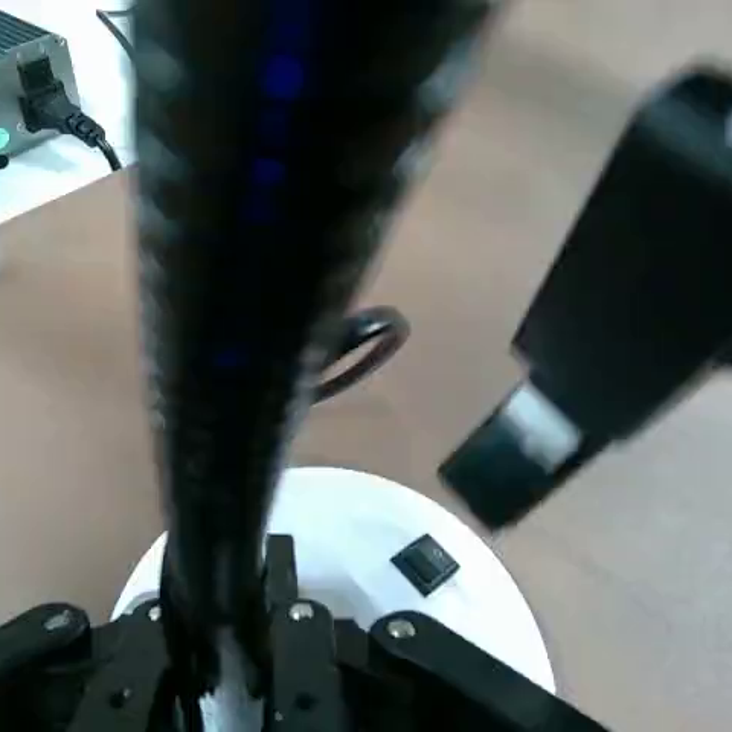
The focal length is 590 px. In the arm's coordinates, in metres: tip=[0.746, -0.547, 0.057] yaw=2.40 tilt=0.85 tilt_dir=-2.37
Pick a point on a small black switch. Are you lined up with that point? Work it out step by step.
Small black switch: at (423, 560)
Where the gripper would land if lowered vertically: (255, 630)
Offset right in the image: about 0.056 m
Offset up in the image: about 0.020 m
Image right, in the arm's axes = (cos(yaw), sin(yaw)) = (cos(2.40), sin(2.40)) = (-0.737, 0.675)
Image up, in the arm's axes = (-sin(yaw), cos(yaw)) = (-0.675, -0.737)
Move = offset right * image right + offset up * image up = 0.056 * (-0.737, 0.675) + 0.020 * (-0.675, -0.737) = (-0.055, 0.023) m
Goal = tip + move = (0.746, -0.547) + (-0.055, 0.023) = (0.691, -0.524) m
Distance to move = sqrt((-0.055)^2 + 0.023^2) = 0.060 m
Lined up (within 0.02 m)? 0.060 >= 0.02, so no
